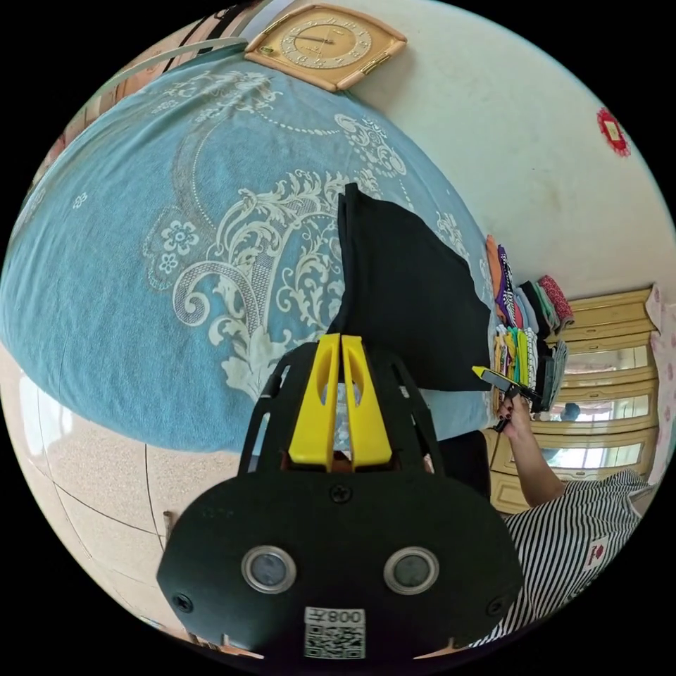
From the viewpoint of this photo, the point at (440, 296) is 56 centimetres away.
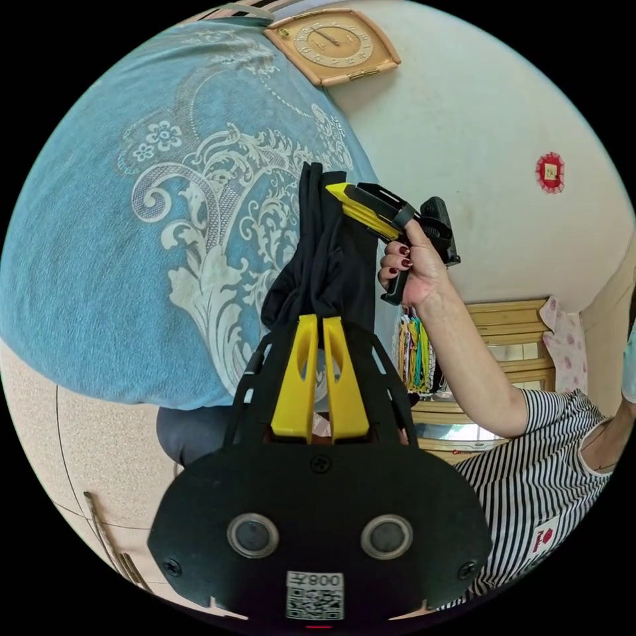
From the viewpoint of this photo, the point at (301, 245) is 31 centimetres away.
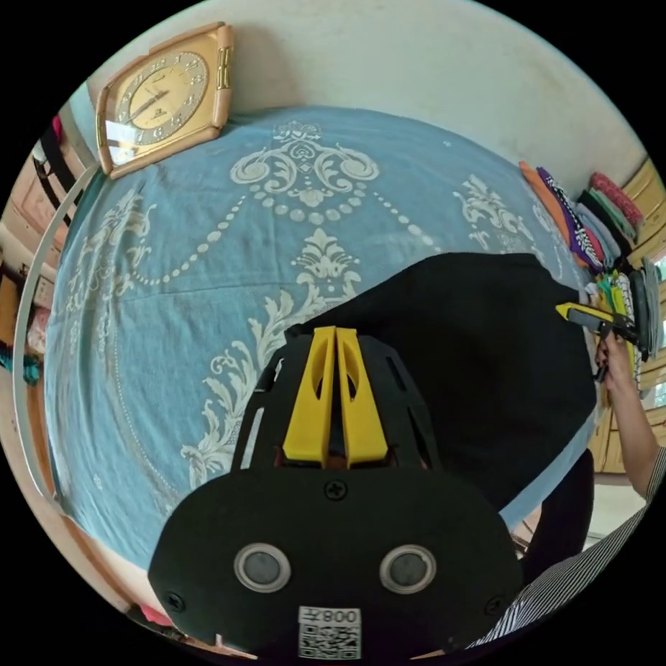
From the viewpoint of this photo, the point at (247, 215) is 32 centimetres away.
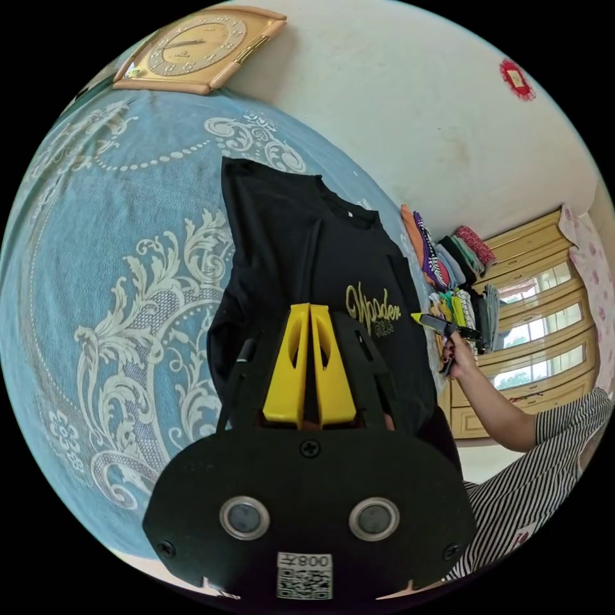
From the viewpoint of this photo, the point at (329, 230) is 44 centimetres away.
